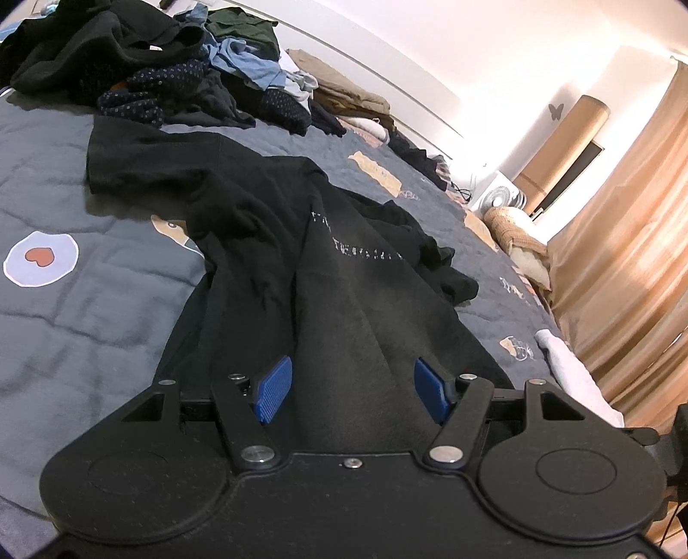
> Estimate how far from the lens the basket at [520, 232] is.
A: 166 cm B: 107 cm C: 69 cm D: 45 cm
A: 166 cm
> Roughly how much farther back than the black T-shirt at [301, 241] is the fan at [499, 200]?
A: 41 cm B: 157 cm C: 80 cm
B: 157 cm
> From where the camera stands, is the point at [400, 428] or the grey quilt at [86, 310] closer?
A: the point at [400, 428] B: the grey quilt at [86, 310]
B: the grey quilt at [86, 310]
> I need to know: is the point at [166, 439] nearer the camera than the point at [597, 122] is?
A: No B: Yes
B: Yes
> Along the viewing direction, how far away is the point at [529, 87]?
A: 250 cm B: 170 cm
B: 170 cm
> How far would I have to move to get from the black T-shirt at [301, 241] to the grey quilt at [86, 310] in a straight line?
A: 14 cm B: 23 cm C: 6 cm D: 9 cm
B: 23 cm
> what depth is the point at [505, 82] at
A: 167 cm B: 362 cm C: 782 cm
A: 167 cm
